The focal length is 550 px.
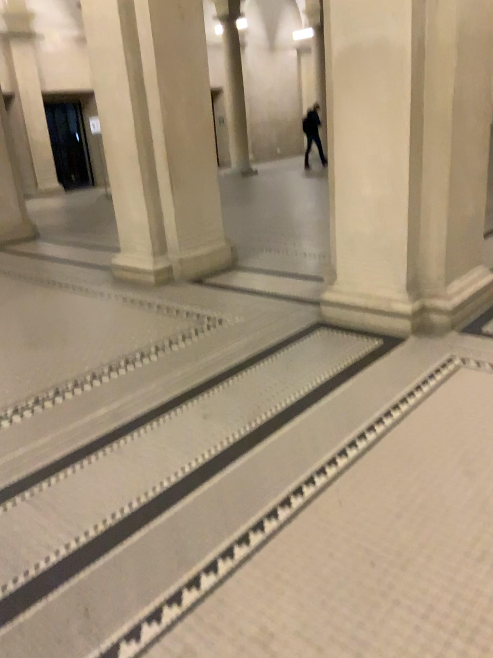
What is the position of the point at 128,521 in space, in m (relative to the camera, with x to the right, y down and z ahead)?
(-0.46, 0.78, 2.14)

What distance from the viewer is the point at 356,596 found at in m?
1.70

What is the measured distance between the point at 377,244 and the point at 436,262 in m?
0.39

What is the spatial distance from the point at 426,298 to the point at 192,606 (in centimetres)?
251

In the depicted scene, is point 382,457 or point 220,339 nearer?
point 382,457

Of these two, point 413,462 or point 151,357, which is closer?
point 413,462

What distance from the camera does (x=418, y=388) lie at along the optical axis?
300cm

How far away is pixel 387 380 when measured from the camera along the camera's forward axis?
3129 millimetres

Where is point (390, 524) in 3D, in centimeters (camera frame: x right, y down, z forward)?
(53, 74, 200)

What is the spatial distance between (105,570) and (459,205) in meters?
2.95

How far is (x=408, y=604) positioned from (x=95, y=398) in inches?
83.5

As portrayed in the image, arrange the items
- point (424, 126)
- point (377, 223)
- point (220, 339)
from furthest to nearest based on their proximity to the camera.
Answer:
point (220, 339)
point (377, 223)
point (424, 126)

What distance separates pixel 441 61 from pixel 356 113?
0.55m

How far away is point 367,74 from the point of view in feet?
10.9

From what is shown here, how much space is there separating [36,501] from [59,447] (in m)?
0.44

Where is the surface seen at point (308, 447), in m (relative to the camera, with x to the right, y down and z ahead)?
(0.29, 0.58, 2.55)

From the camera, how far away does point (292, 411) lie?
2.89 meters

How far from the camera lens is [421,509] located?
6.80ft

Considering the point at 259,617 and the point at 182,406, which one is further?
the point at 182,406

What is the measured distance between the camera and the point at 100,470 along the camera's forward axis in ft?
8.21

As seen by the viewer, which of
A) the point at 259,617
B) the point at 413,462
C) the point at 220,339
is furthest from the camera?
the point at 220,339

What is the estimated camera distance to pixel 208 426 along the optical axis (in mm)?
2811

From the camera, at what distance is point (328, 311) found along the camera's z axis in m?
4.09
